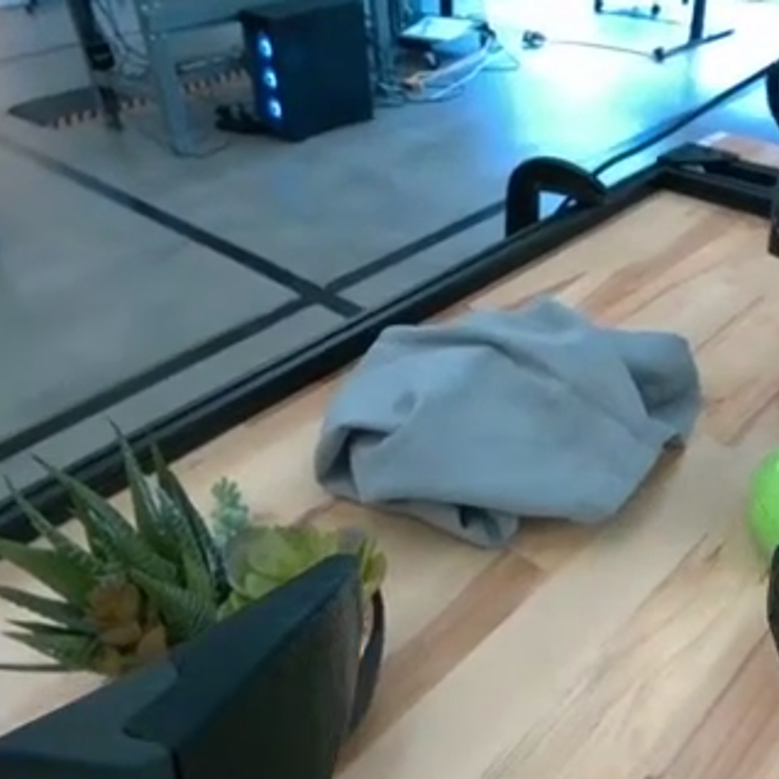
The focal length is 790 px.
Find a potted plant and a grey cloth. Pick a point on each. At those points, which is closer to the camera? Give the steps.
Potted plant: at (169, 570), depth ≈ 28.4 cm
Grey cloth: at (506, 416), depth ≈ 42.5 cm
Compare the depths: 28.4 < 42.5
Closer to the camera: potted plant
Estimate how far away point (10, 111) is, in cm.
379.2
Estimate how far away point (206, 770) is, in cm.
6.3
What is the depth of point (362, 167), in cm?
320.1
